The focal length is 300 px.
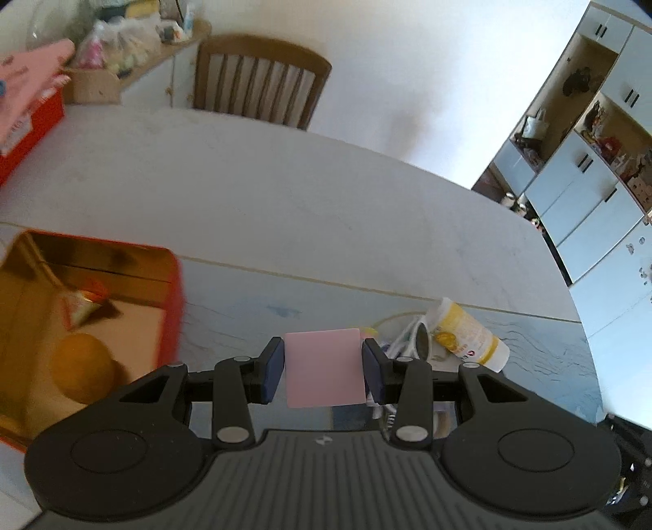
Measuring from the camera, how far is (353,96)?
1014 mm

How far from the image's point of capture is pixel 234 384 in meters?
0.085

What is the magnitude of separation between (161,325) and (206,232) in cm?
15.6

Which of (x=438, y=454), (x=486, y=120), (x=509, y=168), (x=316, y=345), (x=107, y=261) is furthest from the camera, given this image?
(x=509, y=168)

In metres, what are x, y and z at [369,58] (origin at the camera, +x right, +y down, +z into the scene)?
(0.164, -0.757, 0.880)

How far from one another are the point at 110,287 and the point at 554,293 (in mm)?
704

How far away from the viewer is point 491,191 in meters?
2.380

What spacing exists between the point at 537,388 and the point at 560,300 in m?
0.245

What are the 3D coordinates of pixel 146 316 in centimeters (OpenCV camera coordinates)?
(-16.2, 4.1, 24.4)

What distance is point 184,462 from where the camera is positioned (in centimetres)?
4.6

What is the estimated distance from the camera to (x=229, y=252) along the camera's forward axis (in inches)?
12.25

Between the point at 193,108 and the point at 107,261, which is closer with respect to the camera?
the point at 107,261

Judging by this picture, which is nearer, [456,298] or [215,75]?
[456,298]

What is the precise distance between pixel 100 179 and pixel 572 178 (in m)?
2.680

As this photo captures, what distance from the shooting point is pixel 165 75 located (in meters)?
0.590

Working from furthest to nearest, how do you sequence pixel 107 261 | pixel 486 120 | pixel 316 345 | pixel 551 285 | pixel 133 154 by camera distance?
pixel 486 120 → pixel 551 285 → pixel 133 154 → pixel 107 261 → pixel 316 345

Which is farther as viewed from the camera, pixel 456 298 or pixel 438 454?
pixel 456 298

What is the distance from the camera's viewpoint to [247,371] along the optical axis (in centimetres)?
10.4

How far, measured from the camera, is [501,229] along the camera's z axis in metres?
0.522

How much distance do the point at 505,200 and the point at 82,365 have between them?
277.9 centimetres

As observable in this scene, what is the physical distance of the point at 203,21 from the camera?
28.22 inches

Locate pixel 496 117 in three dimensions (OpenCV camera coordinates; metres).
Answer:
(0.741, -0.658, 1.026)

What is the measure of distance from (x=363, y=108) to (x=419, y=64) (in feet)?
0.936
